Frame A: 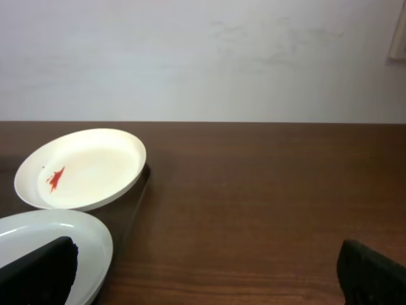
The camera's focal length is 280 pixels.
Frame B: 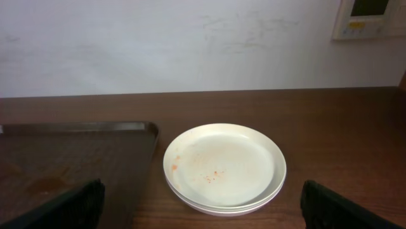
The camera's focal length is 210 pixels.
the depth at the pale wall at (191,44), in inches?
I'd estimate 22.3 inches.
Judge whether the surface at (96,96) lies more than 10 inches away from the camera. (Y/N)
Y
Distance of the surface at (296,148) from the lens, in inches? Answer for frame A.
Approximately 20.2 inches.
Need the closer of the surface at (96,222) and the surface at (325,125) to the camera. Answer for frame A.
The surface at (96,222) sits closer.
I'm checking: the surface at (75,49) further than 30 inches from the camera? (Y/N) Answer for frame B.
N
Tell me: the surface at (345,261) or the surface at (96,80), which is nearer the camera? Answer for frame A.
The surface at (345,261).
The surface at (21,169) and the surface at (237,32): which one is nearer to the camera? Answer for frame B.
That would be the surface at (21,169).
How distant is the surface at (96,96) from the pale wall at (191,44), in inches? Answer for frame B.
It's about 13.1 inches.
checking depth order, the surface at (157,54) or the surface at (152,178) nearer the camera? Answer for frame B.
The surface at (152,178) is closer to the camera.
